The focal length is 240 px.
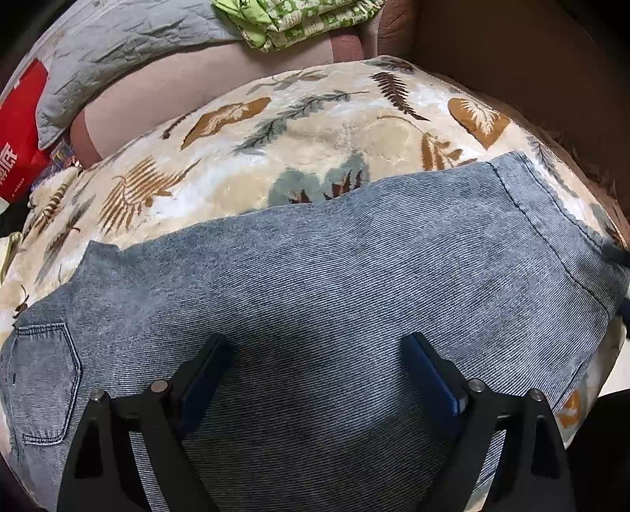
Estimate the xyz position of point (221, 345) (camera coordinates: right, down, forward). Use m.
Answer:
(-0.040, 0.032, 0.095)

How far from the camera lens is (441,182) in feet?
0.456

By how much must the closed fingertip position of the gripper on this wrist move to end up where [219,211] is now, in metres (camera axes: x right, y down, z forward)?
(-0.069, -0.078, 0.034)

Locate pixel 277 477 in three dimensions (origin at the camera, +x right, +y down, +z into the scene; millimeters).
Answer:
(-14, 83, 70)

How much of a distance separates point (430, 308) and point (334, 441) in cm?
7.2

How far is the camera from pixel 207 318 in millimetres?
108

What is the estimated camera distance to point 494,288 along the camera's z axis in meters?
0.099

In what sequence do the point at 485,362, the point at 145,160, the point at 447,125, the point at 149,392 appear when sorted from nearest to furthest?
the point at 149,392 → the point at 485,362 → the point at 447,125 → the point at 145,160

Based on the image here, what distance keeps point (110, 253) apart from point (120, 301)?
5.7 centimetres

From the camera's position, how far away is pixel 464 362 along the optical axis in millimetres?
85

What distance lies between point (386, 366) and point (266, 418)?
5.5 cm

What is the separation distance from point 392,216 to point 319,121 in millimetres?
157

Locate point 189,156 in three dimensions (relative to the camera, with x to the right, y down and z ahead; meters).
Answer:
(-0.145, -0.133, 0.232)

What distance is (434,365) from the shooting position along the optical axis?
3.01 inches

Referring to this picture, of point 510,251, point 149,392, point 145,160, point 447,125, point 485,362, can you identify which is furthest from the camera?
point 145,160

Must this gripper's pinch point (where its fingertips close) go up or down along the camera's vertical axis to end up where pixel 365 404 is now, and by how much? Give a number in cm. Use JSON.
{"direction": "down", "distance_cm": 2.0}

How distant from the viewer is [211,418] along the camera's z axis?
0.278 feet

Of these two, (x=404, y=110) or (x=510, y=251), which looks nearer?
(x=510, y=251)

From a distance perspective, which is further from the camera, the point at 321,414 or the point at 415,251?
the point at 415,251

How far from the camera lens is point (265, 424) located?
0.084 m

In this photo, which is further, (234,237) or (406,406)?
(234,237)

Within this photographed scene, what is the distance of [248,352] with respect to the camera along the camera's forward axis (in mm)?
100

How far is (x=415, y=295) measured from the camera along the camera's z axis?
10.5 centimetres

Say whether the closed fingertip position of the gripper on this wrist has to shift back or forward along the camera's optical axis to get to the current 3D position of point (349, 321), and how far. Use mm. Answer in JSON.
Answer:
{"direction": "back", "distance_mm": 27}

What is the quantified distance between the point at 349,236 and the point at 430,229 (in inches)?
1.87

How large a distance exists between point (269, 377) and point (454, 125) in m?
0.321

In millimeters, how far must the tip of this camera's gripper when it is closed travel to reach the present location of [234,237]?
70
